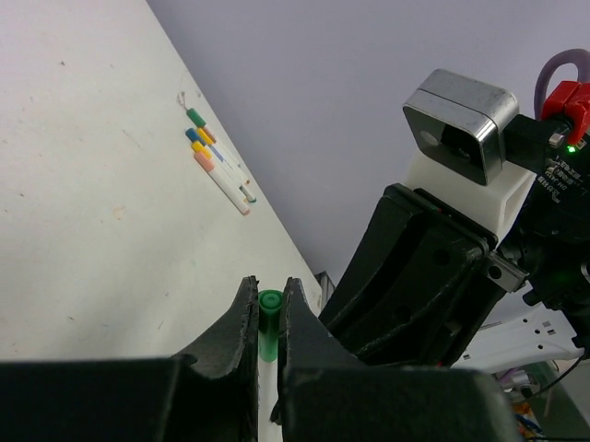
- Distance, please: fingertips to the pen seen at 218,175. Measure in inches. Number only.
= 15.5
